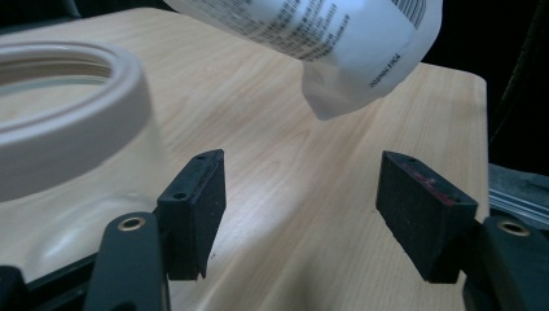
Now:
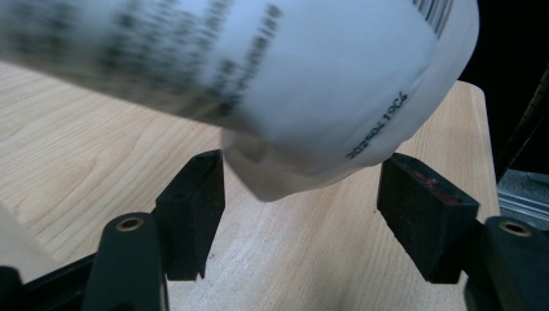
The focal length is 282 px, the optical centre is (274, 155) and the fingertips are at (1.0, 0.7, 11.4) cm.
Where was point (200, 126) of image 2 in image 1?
[240, 92]
